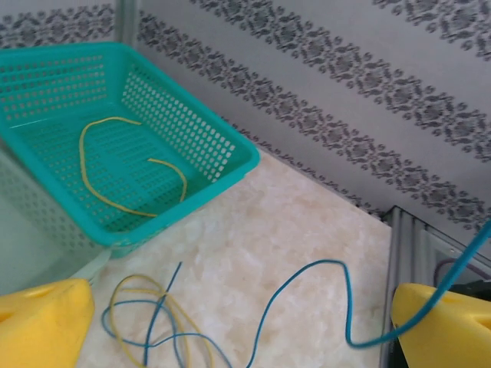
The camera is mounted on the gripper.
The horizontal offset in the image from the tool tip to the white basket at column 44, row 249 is 23.3 centimetres to the left.
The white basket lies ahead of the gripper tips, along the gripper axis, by 21.2 centimetres.
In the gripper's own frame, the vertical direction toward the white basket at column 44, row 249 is down.
